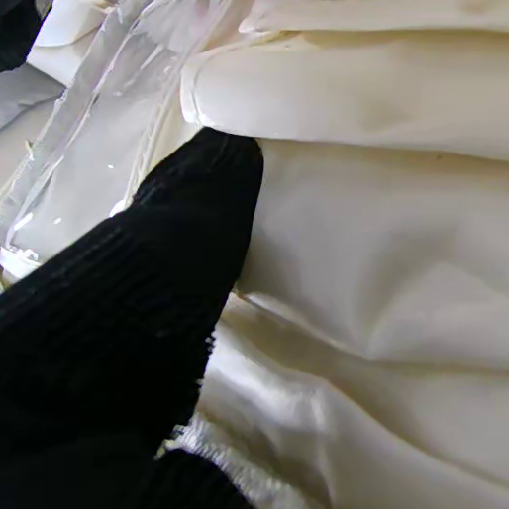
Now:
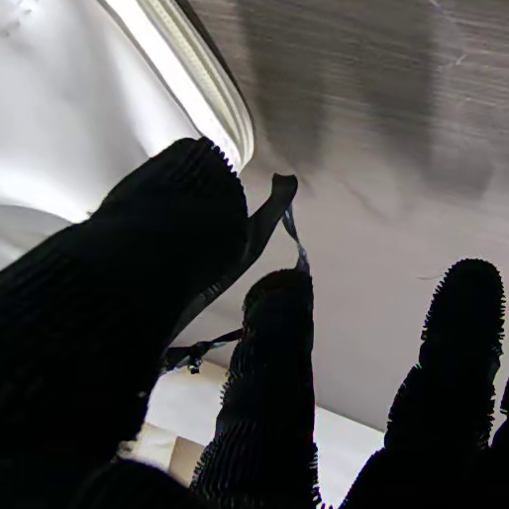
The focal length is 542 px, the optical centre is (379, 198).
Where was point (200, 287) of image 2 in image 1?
on the gripper
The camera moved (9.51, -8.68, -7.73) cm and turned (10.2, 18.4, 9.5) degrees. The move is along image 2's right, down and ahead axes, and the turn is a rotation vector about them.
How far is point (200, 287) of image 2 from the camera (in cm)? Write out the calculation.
Same point in image 1: it moves with the camera, so can't triangulate
Estimated depth ≈ 7.8 cm
